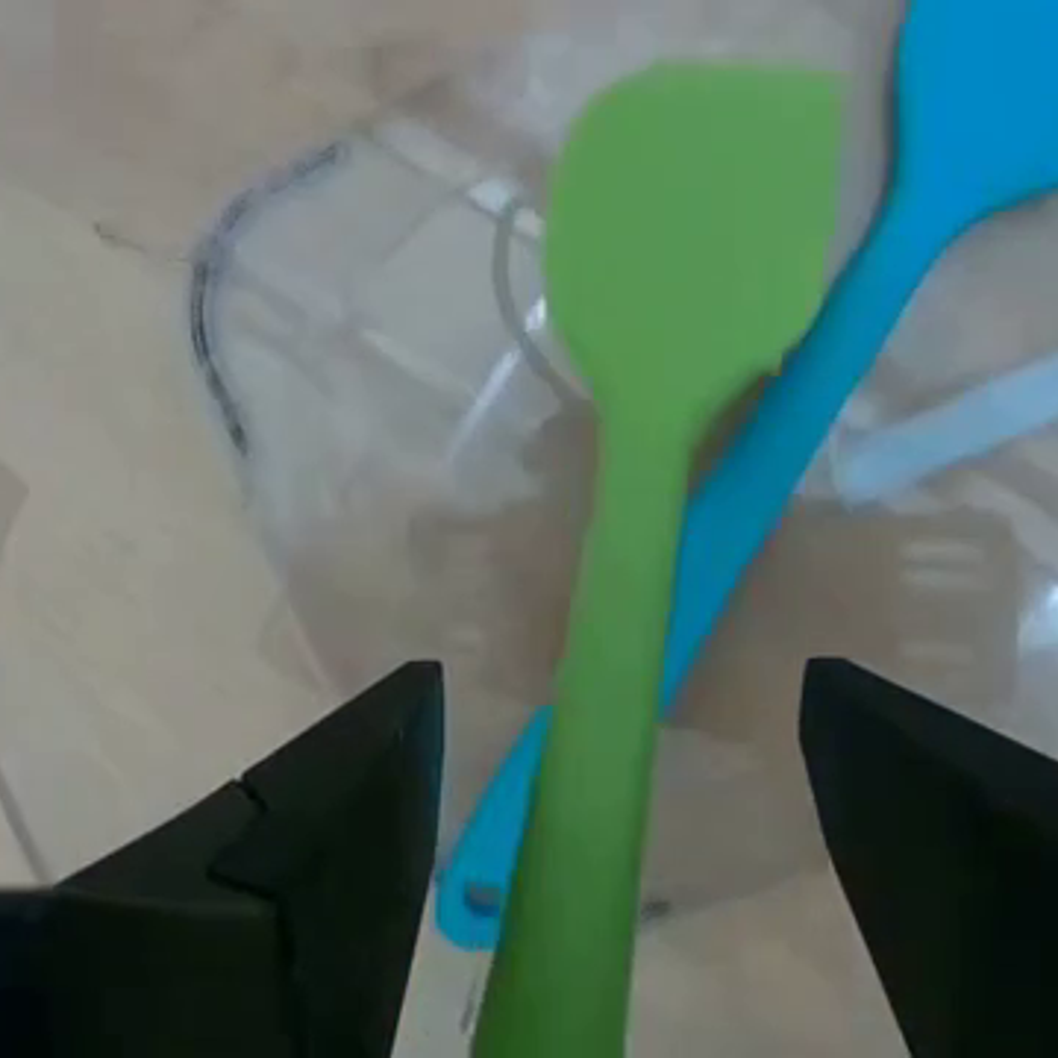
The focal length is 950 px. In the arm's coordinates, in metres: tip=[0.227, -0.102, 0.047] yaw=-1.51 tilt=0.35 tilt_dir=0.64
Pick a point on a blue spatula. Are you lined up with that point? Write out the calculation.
Blue spatula: at (965, 177)
Where the gripper would land: (646, 627)
Gap right in the image: about 0.047 m
Gap up in the image: about 0.069 m
Image right, in the arm's axes = (cos(yaw), sin(yaw)) = (cos(-1.51), sin(-1.51)) = (0.061, -0.998)
Image up, in the arm's axes = (-sin(yaw), cos(yaw)) = (0.998, 0.061)
Move = gap right * image right + gap up * image up = 0.047 * (0.061, -0.998) + 0.069 * (0.998, 0.061) = (0.072, -0.043) m
Target = tip + move = (0.227, -0.102) + (0.072, -0.043) = (0.299, -0.145) m
Length of the move = sqrt(0.072^2 + (-0.043)^2) = 0.084 m
Lined up (within 0.02 m)? 0.084 >= 0.02, so no
